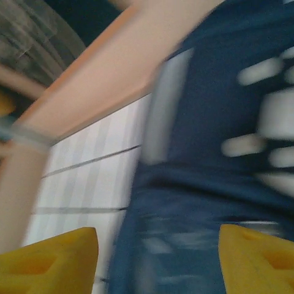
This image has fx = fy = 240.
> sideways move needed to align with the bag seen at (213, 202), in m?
right 0.045 metres
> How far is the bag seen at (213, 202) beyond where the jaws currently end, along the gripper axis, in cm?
approximately 7.9 centimetres
